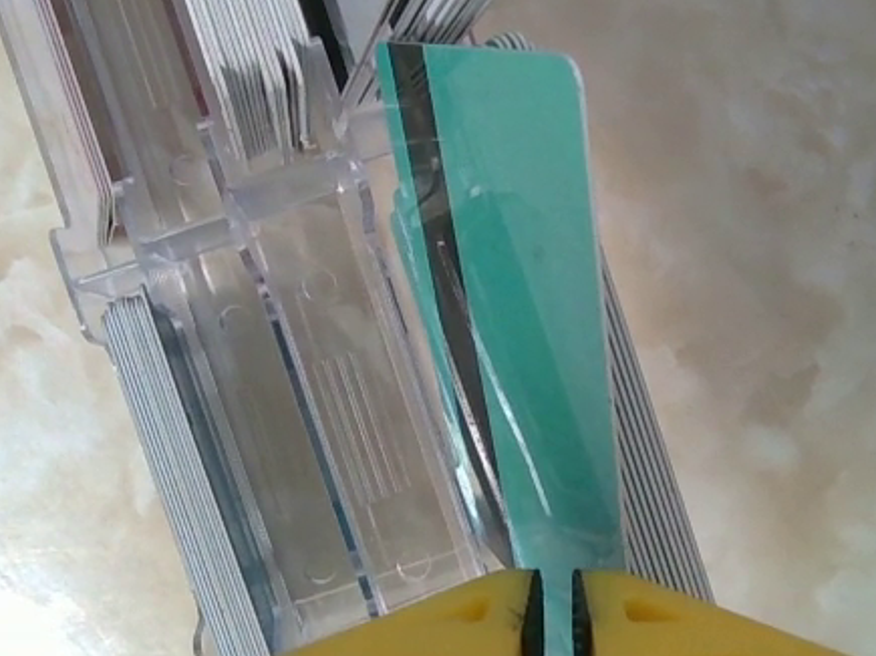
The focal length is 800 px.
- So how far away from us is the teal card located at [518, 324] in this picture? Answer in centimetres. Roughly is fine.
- Around 10 centimetres
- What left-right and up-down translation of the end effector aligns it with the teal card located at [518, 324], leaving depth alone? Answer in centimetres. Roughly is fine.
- Left 1 centimetre / up 3 centimetres
